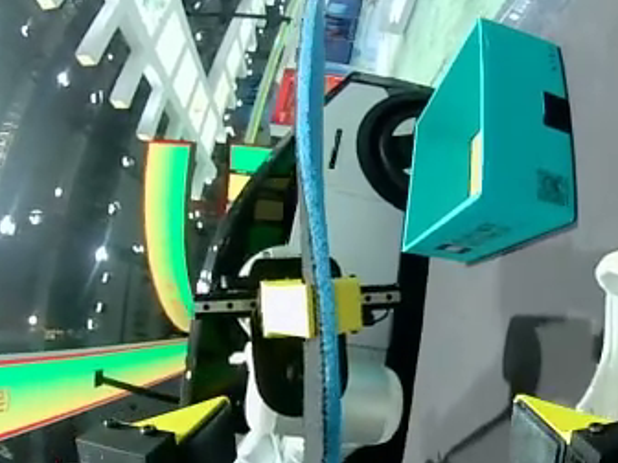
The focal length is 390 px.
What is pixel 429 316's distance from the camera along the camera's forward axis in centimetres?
93.9

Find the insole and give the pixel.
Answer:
(313, 210)

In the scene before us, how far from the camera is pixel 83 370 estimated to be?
5669 mm

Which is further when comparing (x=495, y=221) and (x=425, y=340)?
(x=425, y=340)

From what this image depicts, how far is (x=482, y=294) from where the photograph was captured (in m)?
0.650

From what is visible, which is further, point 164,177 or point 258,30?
point 258,30

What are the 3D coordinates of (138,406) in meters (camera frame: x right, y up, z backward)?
(-3.204, -3.041, -6.090)

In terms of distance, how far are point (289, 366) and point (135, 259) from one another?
7273mm

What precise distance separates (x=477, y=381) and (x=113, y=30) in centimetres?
721.2

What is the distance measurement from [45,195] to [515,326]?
21.454ft

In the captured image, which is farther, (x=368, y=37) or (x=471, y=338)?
(x=368, y=37)

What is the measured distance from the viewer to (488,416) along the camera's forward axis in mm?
524

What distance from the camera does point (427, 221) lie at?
2.531ft

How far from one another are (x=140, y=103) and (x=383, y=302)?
7676 millimetres

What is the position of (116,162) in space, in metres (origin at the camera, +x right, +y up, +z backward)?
(-3.529, 1.292, -6.445)

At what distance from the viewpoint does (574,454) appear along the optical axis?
0.192ft

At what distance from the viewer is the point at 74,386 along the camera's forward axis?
17.710ft

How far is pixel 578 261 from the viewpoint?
1.256 feet
